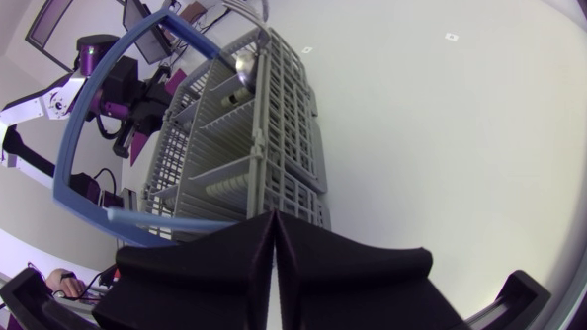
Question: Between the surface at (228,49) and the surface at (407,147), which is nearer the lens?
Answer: the surface at (407,147)

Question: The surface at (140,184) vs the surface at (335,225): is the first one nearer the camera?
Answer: no

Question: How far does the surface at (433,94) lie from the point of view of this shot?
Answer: 20.0 cm

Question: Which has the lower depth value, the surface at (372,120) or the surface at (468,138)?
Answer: the surface at (468,138)

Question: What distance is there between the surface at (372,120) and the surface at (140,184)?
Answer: 56.6 cm

